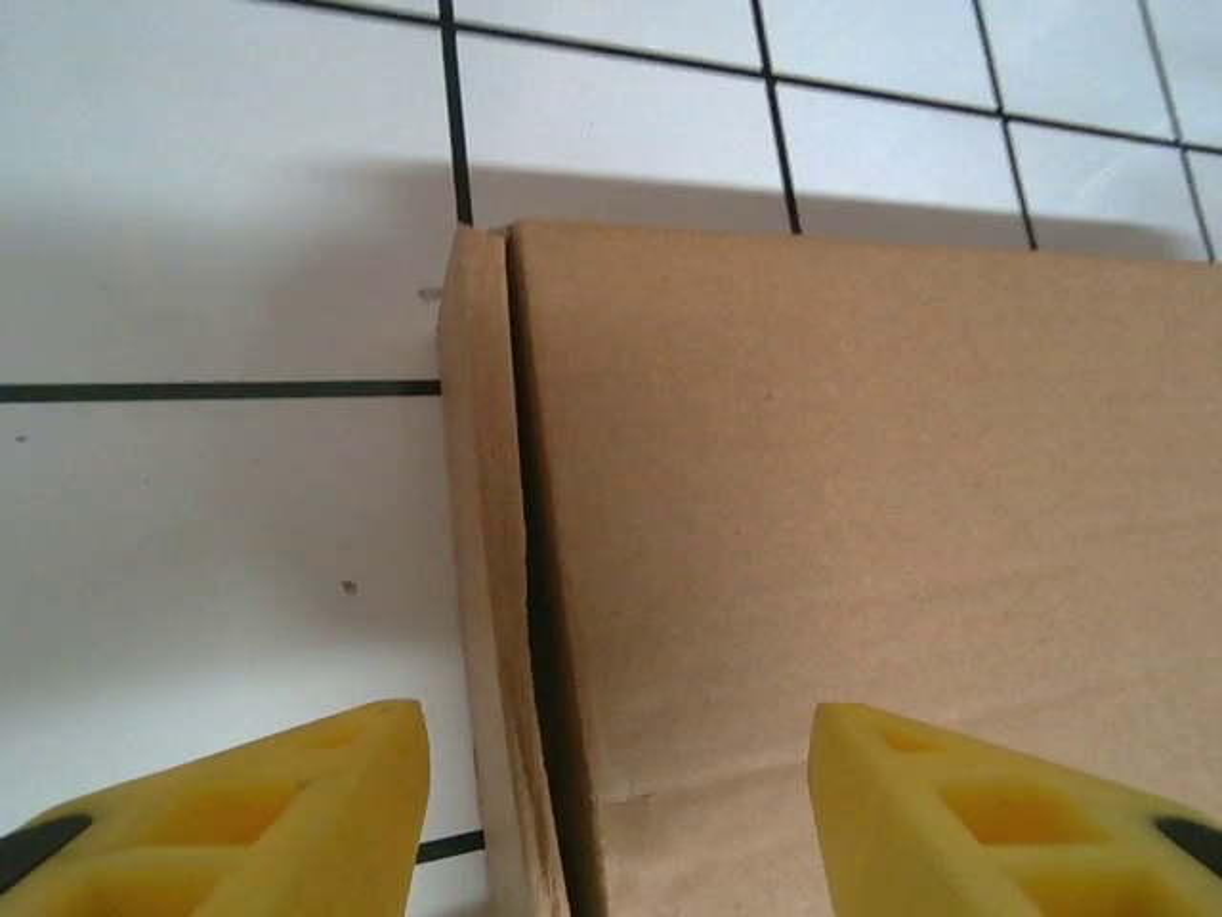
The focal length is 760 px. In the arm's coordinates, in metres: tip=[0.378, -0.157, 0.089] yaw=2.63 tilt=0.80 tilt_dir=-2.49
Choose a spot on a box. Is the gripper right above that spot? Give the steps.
Box: at (770, 476)
Going straight down, the gripper lands at: (495, 708)
Error right in the picture ≈ 0.046 m
Error up in the picture ≈ 0.045 m
Picture right, in the arm's axes = (cos(yaw), sin(yaw)) = (cos(2.63), sin(2.63)) = (-0.872, 0.490)
Picture up, in the arm's axes = (-sin(yaw), cos(yaw)) = (-0.490, -0.872)
Move = error right × picture right + error up × picture up = 0.046 × (-0.872, 0.490) + 0.045 × (-0.490, -0.872) = (-0.062, -0.017) m
Target = tip + move = (0.378, -0.157) + (-0.062, -0.017) = (0.316, -0.174) m
Distance to move = √((-0.062)² + (-0.017)²) = 0.064 m
Lined up (within 0.02 m)? 0.064 ≥ 0.02, so no
